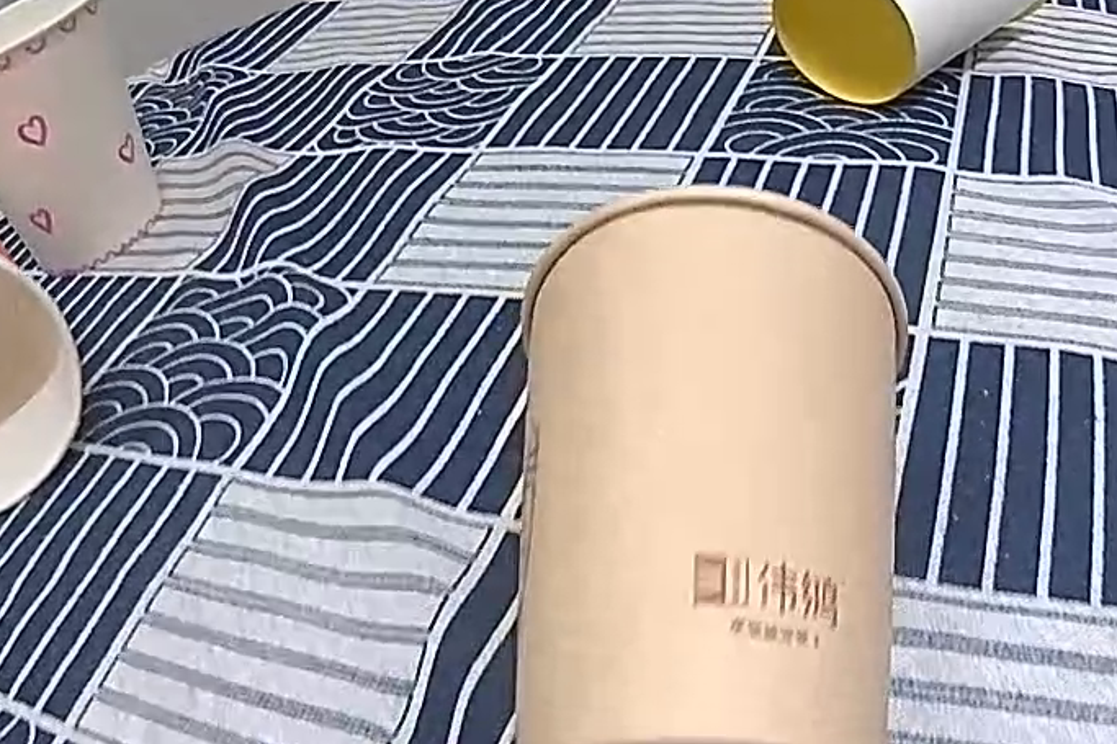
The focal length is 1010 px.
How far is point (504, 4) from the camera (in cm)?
40.0
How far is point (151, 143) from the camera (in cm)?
36.5
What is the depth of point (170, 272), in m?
0.289
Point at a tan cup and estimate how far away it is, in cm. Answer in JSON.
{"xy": [707, 522], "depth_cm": 12.6}
